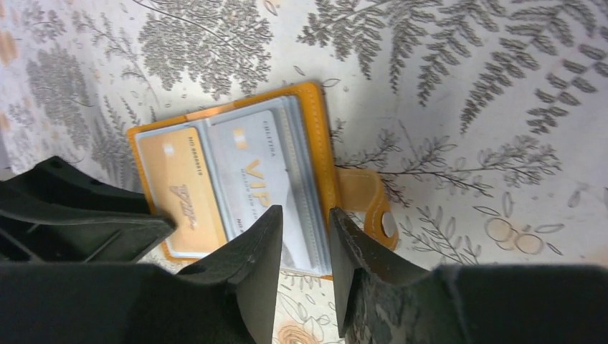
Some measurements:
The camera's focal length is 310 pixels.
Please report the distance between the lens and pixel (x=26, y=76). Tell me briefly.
Approximately 36.2 cm.
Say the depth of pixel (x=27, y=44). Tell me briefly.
I'd say 33.2 cm.
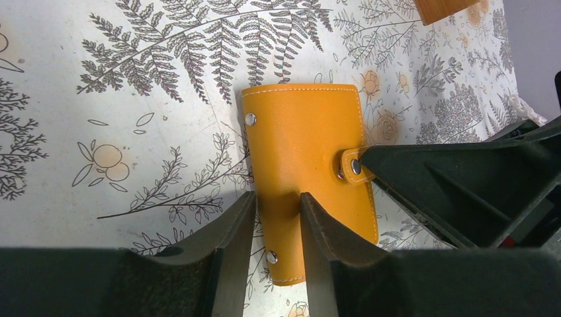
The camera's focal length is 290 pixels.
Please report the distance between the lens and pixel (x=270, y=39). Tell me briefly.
Approximately 16.6 cm.
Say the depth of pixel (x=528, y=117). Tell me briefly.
I'd say 37.1 cm.
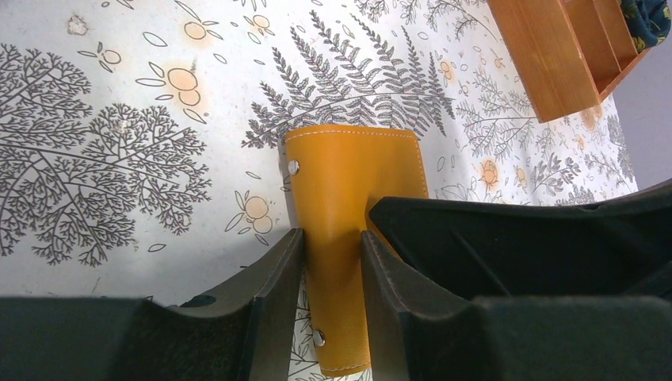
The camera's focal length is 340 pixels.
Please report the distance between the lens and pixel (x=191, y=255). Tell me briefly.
Approximately 12.7 cm.
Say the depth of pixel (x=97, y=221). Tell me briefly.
I'd say 11.3 cm.
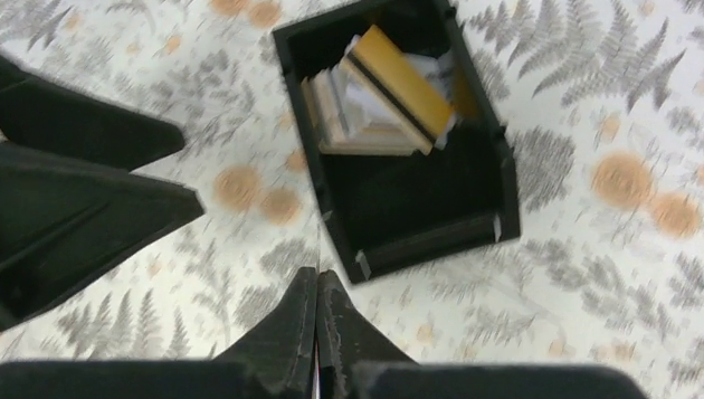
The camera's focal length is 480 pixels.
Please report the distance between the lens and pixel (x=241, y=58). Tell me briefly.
Approximately 42.2 cm.
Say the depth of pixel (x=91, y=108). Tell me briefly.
I'd say 22.5 cm.
